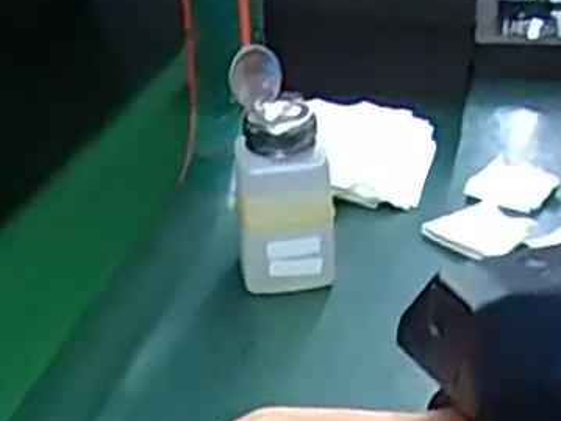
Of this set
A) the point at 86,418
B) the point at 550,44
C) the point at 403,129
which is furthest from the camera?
the point at 550,44

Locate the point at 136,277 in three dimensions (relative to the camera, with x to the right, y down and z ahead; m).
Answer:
(-0.091, 0.042, 0.659)

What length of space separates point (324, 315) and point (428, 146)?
211 mm

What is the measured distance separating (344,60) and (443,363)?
584 mm

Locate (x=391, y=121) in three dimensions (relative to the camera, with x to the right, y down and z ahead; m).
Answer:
(0.080, -0.065, 0.752)

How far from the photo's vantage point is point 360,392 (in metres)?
0.566

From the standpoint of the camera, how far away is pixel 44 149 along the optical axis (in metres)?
1.141

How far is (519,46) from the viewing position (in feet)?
2.729

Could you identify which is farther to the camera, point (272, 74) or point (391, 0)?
point (391, 0)

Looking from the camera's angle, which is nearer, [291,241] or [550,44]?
[291,241]

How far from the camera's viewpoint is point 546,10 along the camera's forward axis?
37.90 inches

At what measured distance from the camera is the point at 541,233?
62.3 cm

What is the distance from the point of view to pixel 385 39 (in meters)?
0.813

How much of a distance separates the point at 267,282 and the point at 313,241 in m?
0.036

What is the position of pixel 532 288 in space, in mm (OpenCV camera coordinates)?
(62, 19, 259)

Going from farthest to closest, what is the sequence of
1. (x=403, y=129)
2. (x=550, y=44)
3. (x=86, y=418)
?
1. (x=550, y=44)
2. (x=403, y=129)
3. (x=86, y=418)

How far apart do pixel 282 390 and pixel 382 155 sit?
27.7 centimetres

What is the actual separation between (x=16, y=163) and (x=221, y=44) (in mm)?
516

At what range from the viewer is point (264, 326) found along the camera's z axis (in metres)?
0.575

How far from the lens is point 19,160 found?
44.61 inches

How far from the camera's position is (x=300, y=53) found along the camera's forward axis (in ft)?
2.674

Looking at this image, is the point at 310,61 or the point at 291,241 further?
the point at 310,61

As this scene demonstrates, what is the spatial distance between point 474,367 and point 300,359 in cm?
31.5
